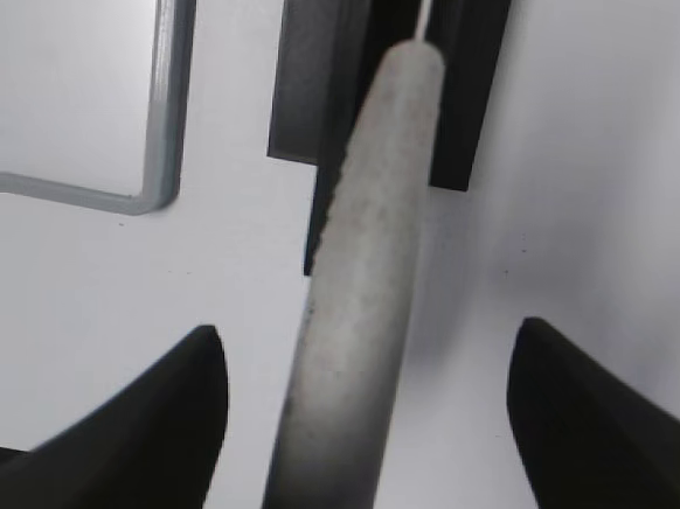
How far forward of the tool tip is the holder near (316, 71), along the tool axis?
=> Approx. 11.7 cm.
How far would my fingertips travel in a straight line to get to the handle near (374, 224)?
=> Roughly 4.4 cm.
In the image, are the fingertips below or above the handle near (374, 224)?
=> Below.
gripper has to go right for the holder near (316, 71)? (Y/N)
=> N
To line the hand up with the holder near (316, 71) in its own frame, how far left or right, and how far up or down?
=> Left: 1.7 cm; up: 4.6 cm.
